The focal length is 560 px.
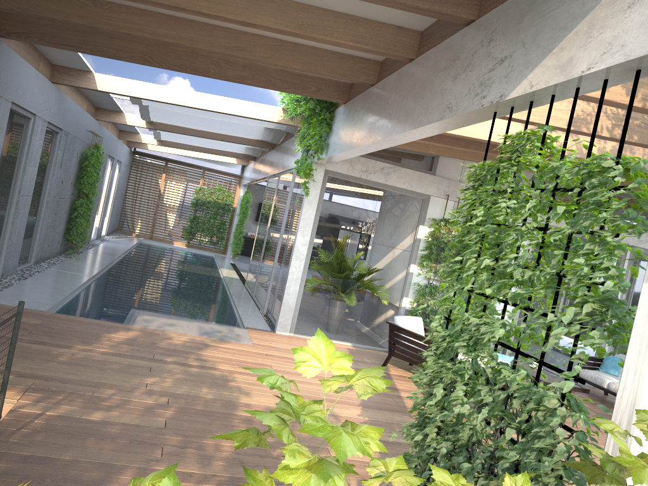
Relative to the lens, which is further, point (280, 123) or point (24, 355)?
point (280, 123)

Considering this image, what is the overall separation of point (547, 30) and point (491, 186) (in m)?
0.90

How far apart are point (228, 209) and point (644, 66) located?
64.9ft

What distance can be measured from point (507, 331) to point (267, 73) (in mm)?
5071

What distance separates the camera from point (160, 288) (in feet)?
36.0

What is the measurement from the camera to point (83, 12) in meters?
5.47

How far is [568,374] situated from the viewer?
234 centimetres

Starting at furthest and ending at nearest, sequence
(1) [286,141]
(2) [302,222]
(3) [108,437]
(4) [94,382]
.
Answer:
(1) [286,141], (2) [302,222], (4) [94,382], (3) [108,437]

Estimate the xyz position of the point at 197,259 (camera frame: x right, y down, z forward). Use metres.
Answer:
(-4.12, 0.53, 18.33)

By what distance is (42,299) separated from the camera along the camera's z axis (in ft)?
25.0

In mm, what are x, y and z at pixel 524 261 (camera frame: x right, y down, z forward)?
(999, 93, 2801)

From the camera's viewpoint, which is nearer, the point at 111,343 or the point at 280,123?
the point at 111,343

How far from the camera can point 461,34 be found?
4.17m

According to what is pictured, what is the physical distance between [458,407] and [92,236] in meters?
15.0

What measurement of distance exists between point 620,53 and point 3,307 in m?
6.84

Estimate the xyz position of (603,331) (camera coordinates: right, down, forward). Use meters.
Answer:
(1.17, 0.37, 2.36)

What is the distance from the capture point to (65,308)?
303 inches

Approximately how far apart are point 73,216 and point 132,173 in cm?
1009

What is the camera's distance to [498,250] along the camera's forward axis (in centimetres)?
315

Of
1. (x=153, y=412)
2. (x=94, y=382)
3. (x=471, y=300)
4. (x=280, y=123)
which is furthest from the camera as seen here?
(x=280, y=123)

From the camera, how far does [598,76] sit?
8.68 ft

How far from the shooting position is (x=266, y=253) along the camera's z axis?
1143 centimetres

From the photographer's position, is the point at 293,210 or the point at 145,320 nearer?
the point at 145,320
